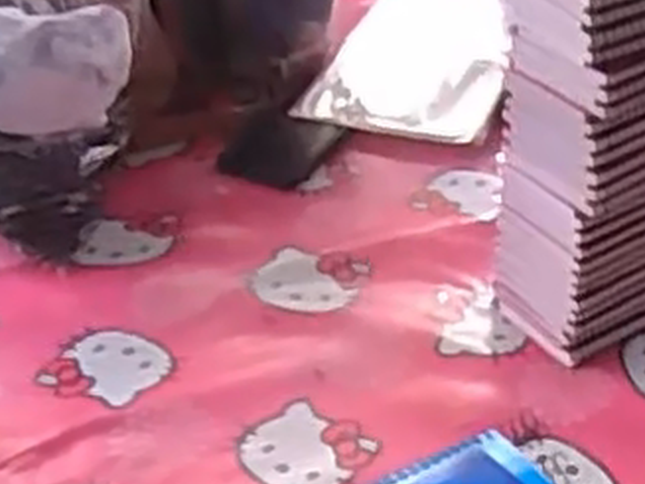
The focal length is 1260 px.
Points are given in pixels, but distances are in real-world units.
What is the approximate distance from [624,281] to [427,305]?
142 millimetres

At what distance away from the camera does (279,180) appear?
3.442ft

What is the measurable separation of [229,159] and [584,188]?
388 mm

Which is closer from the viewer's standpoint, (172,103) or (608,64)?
(608,64)

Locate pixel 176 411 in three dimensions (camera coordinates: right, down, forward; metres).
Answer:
(-0.093, 0.109, 0.823)

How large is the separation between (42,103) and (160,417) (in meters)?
0.242

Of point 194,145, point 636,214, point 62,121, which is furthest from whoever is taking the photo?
point 194,145

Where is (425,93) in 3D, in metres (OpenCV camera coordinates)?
(0.110, -0.158, 1.343)

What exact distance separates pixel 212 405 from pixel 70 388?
0.098 meters

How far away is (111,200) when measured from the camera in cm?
100.4

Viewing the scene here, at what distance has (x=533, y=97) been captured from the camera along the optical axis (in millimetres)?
772

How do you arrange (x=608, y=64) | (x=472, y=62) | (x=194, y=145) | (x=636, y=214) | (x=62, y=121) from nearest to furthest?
(x=608, y=64) < (x=636, y=214) < (x=62, y=121) < (x=194, y=145) < (x=472, y=62)

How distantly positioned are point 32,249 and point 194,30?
0.265 meters

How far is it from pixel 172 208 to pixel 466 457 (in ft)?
1.450

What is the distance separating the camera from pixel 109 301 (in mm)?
916

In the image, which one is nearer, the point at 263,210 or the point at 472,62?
the point at 263,210

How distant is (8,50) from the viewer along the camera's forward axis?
887 mm

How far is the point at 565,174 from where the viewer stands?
76.9cm

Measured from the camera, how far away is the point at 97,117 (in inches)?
36.62

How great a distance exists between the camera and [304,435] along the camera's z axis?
797 mm

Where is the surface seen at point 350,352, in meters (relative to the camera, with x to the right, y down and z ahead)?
(0.019, 0.075, 0.858)

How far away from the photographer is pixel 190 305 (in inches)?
36.08

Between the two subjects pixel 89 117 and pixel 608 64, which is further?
pixel 89 117
